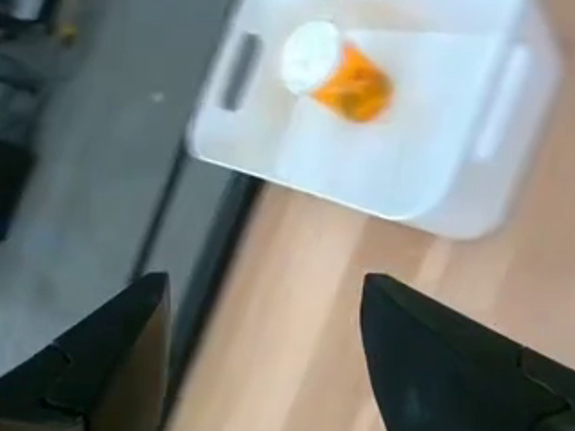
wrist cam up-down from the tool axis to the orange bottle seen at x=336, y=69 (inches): 0.6 up
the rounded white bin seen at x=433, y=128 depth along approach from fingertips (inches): 10.2
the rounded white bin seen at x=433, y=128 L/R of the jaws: right
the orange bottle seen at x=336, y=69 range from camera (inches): 13.5
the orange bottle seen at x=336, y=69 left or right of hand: right
